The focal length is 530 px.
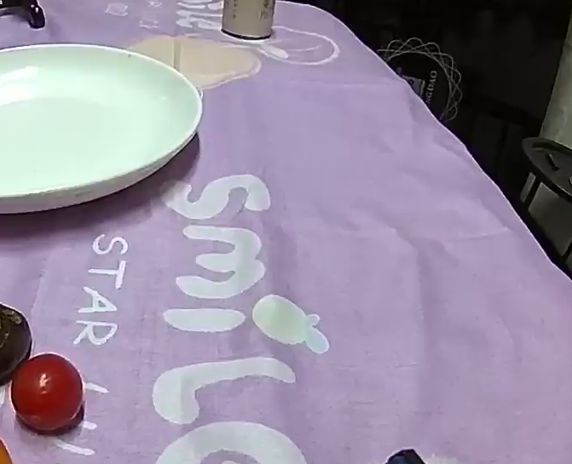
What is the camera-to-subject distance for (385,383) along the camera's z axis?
9.71 inches

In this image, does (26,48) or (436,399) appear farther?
(26,48)

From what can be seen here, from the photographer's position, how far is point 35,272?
261mm

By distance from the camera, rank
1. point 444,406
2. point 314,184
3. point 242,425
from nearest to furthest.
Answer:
point 242,425, point 444,406, point 314,184

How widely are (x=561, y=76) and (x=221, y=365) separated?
166.6 centimetres

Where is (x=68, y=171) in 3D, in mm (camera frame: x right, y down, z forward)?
(-144, -44, 331)

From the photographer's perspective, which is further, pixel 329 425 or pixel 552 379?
pixel 552 379

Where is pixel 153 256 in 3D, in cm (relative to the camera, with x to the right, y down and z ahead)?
(-7.5, 1.4, 29.0)

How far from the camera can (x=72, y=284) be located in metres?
0.260

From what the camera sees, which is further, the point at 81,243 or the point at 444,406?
the point at 81,243

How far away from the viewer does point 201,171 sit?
0.365 m

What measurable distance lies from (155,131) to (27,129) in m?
0.101

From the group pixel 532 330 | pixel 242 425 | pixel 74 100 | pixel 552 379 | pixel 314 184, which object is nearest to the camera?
pixel 242 425

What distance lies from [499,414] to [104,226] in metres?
0.247

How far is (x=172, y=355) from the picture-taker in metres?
0.236

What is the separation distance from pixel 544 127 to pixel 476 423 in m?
1.583

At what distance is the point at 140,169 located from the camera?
300mm

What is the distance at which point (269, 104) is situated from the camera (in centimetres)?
46.7

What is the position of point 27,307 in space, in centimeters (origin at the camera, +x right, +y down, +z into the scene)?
(-13.0, 3.7, 24.1)

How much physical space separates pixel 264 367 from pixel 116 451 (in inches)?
3.16

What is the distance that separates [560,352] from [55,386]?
0.280 m

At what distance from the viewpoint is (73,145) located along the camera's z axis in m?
0.359

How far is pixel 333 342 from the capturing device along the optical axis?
26.1 centimetres
